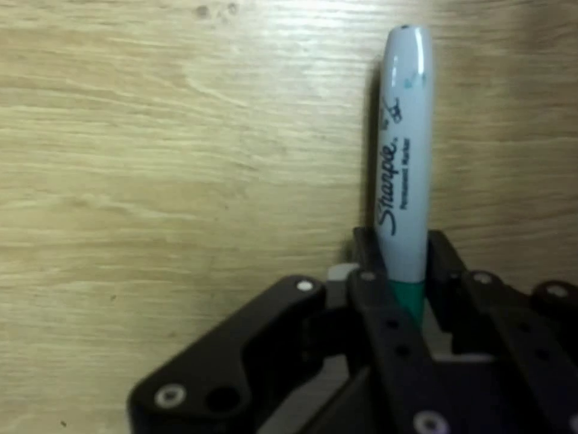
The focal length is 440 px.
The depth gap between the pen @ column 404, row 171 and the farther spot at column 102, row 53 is 2.4 centimetres.
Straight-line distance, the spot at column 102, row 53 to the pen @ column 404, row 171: 12.1 centimetres.
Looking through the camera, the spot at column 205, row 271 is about 19.0 centimetres away.
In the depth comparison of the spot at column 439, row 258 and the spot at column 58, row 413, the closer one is the spot at column 439, row 258.
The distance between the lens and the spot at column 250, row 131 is 17.7 centimetres.
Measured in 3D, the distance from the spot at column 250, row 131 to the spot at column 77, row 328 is 11.3 centimetres.
